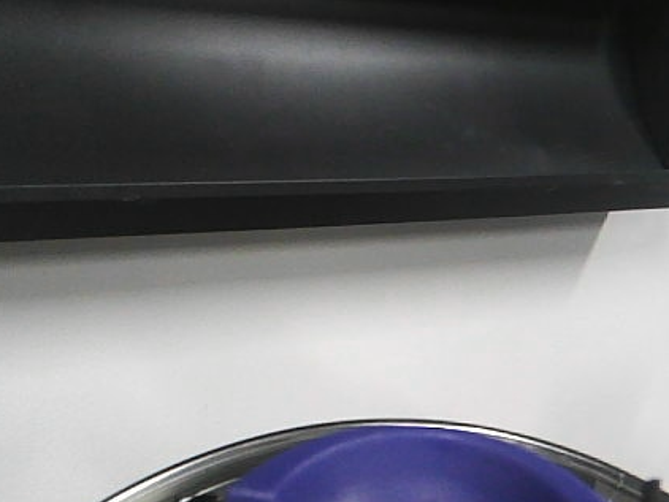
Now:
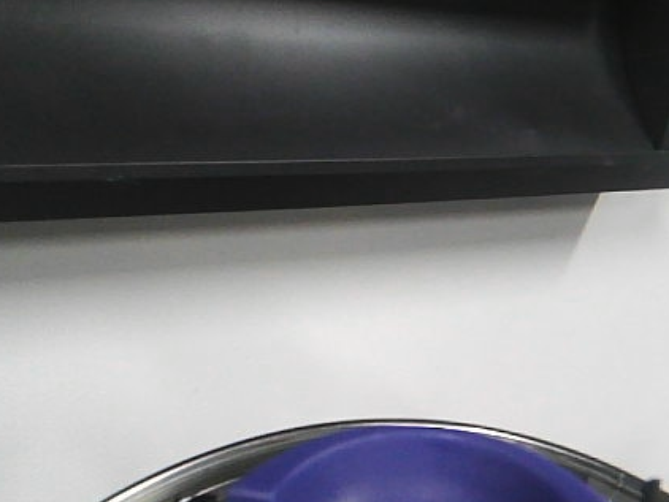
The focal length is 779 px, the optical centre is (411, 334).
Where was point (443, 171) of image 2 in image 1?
[453, 190]
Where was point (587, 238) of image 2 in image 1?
[596, 255]
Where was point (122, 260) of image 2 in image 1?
[135, 277]
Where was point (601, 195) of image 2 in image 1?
[611, 213]
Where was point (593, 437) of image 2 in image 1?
[602, 455]
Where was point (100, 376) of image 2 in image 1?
[112, 392]
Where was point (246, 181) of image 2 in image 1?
[258, 200]
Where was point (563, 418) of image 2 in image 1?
[572, 436]
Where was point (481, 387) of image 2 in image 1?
[490, 404]
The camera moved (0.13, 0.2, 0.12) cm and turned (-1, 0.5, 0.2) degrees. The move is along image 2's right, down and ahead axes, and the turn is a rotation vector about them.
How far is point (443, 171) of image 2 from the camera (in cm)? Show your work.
Match in image 1: (453, 190)
Lens distortion: small
Without the rotation = (453, 190) rotated by (1, -0.5, -0.2) degrees = (446, 176)
Parallax in y = 176 - 171 = 5 px, too small to triangulate
Depth: about 36.5 cm
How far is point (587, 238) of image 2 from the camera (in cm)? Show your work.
Match in image 1: (596, 255)
Lens distortion: small
Without the rotation = (596, 255) rotated by (1, -0.5, -0.2) degrees = (589, 241)
Parallax in y = 241 - 238 = 3 px, too small to triangulate
Depth: about 50.3 cm
